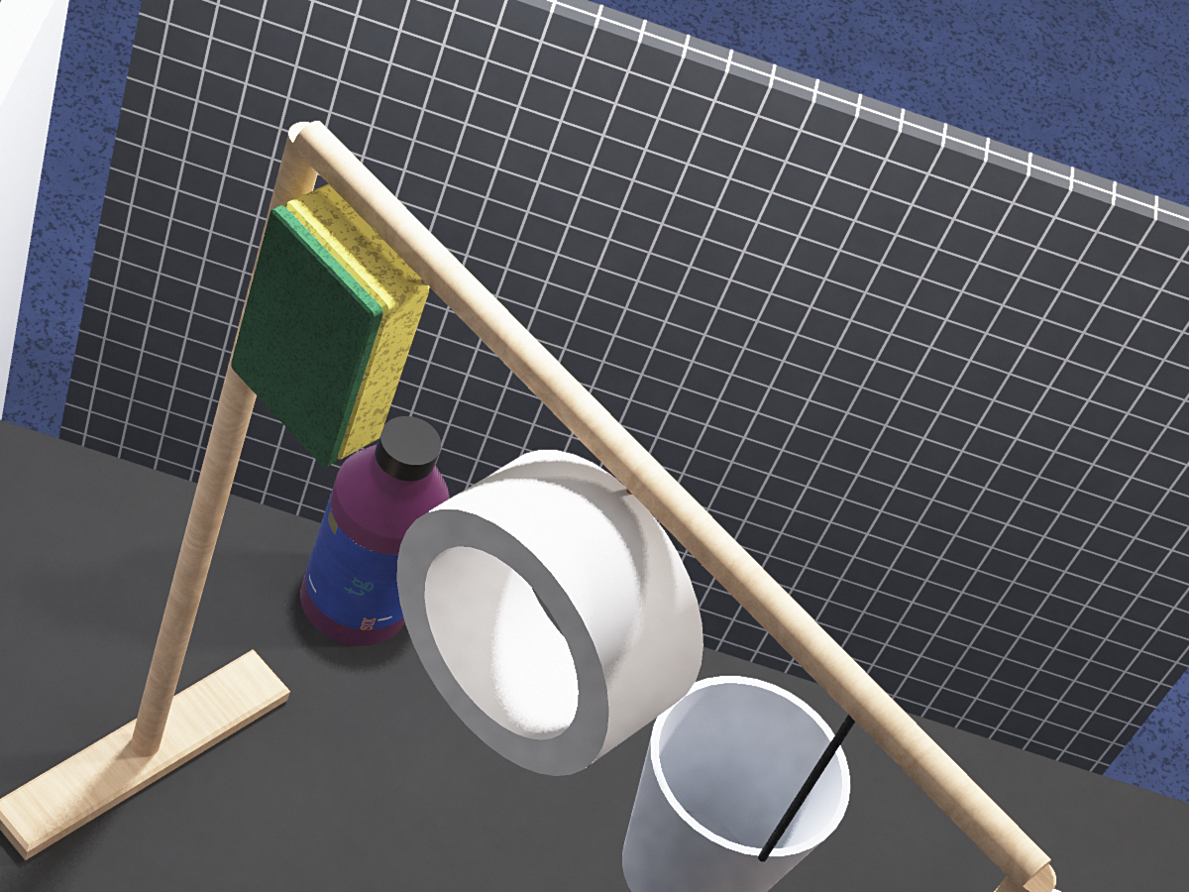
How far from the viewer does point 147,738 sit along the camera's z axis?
1249mm

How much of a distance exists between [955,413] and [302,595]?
0.484m

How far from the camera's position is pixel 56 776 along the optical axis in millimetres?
1242

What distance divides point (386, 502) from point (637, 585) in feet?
1.323

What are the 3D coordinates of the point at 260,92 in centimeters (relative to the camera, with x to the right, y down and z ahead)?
(-19.8, -20.9, 154.7)

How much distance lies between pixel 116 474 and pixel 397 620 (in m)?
0.170

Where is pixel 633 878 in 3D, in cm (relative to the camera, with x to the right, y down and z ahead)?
(1.5, 16.5, 100.0)

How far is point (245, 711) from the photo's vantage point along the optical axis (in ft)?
4.243

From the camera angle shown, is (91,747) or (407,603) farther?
(91,747)

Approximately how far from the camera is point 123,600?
132.9cm

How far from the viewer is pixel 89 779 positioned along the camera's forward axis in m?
1.246

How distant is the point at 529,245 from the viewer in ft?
5.248

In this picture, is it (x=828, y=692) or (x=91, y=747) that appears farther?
(x=91, y=747)

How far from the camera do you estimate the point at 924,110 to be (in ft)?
10.071

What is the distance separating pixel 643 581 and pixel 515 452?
0.859 m

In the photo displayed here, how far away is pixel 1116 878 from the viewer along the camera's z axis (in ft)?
4.562

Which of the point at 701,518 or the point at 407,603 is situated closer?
the point at 701,518
